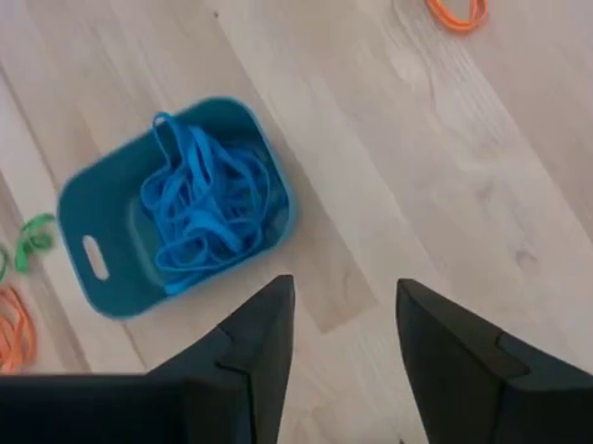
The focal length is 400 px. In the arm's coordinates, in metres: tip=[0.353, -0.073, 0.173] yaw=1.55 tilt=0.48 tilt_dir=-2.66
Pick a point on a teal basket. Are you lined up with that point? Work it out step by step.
Teal basket: pixel (103, 215)
Going straight down, the gripper lands at: (387, 265)
Gap right in the image ~ -0.206 m
Gap up in the image ~ 0.036 m
Image right, in the arm's axes = (cos(yaw), sin(yaw)) = (cos(1.55), sin(1.55)) = (0.021, 1.000)
Image up, in the arm's axes = (-sin(yaw), cos(yaw)) = (-1.000, 0.021)
Move = gap right * image right + gap up * image up = -0.206 * (0.021, 1.000) + 0.036 * (-1.000, 0.021) = (-0.040, -0.205) m
New position = tip + move = (0.353, -0.073) + (-0.040, -0.205) = (0.313, -0.278) m
Distance to move = sqrt((-0.040)**2 + (-0.205)**2) = 0.209 m
Lined up (within 0.02 m)? 0.209 >= 0.02, so no
